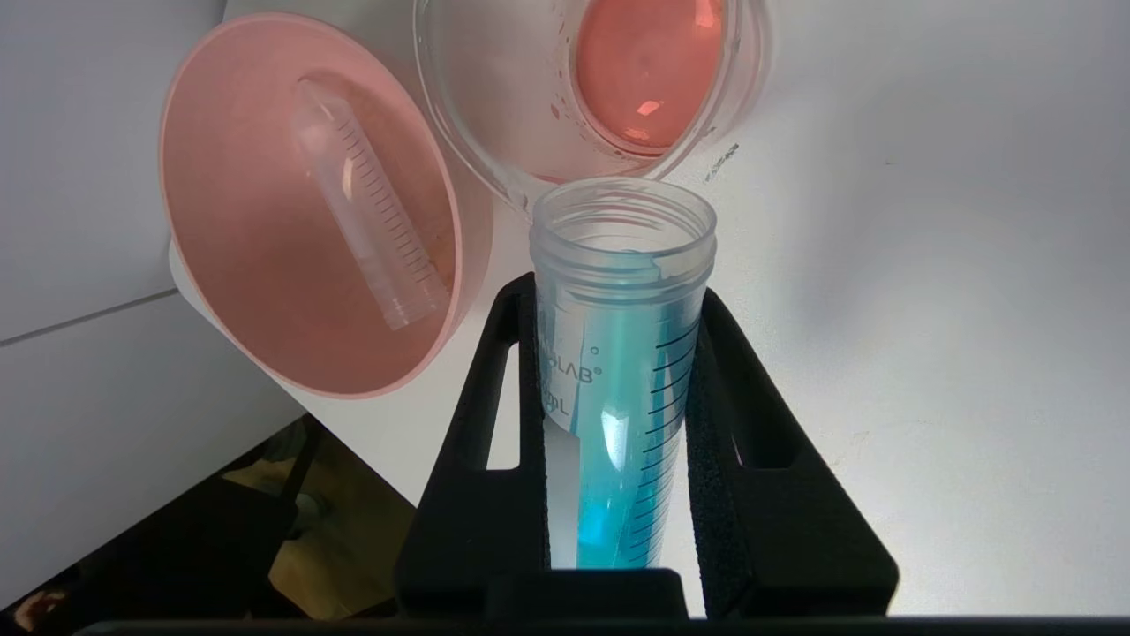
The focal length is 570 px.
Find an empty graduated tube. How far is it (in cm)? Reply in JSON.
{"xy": [371, 224], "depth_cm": 25.3}
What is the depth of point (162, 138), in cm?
23.2
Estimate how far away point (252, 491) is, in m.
1.10
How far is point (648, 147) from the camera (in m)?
0.23
